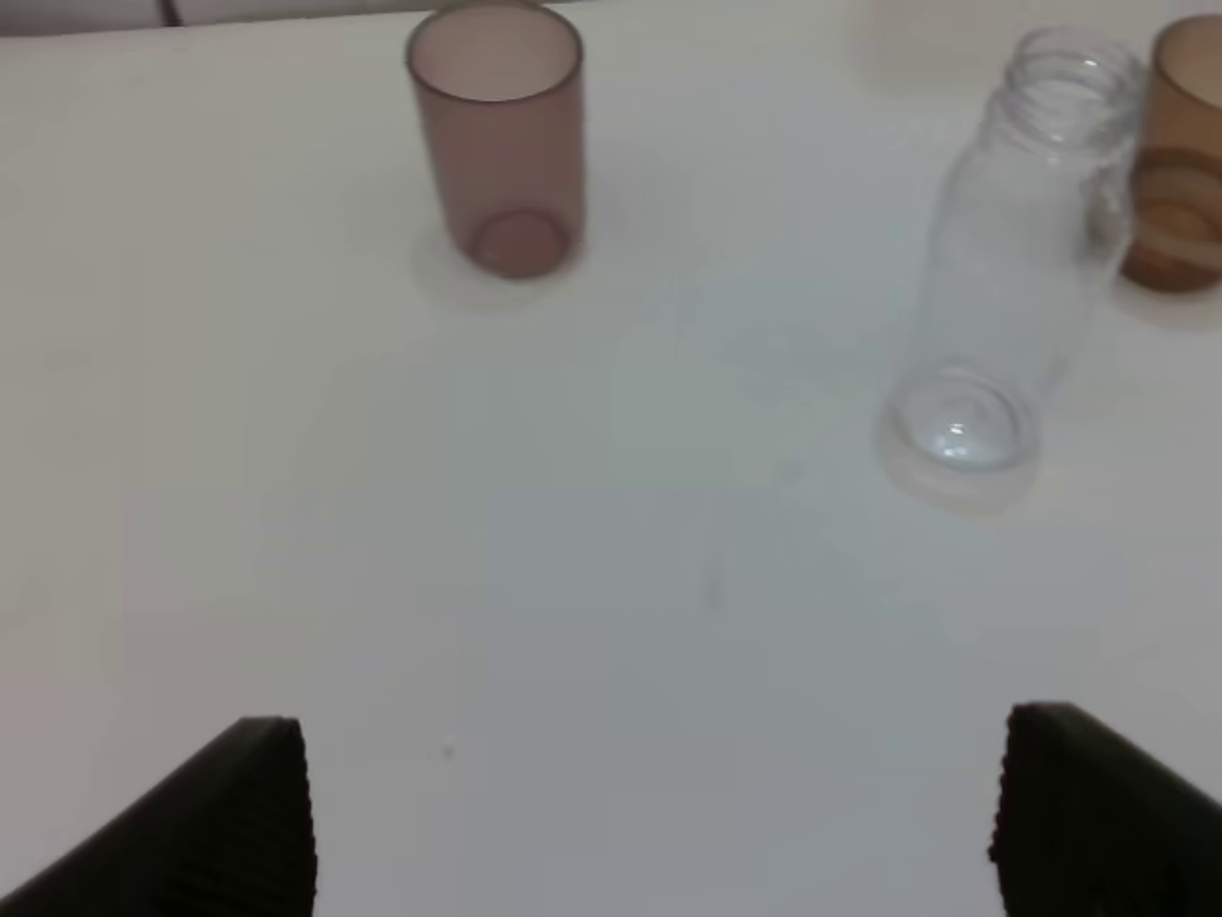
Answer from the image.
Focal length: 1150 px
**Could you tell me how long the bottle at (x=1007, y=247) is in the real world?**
17.0 cm.

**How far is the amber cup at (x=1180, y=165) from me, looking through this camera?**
47.3 cm.

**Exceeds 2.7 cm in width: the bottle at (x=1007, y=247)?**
Yes.

